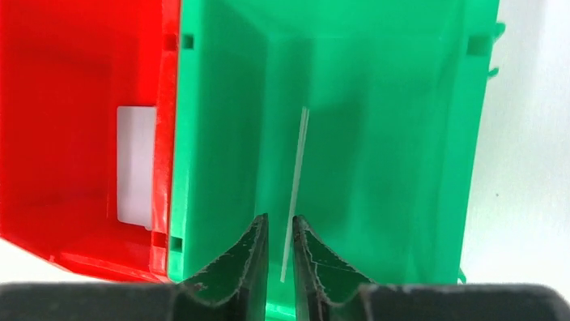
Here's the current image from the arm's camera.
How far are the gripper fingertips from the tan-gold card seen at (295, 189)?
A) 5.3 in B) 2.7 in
B
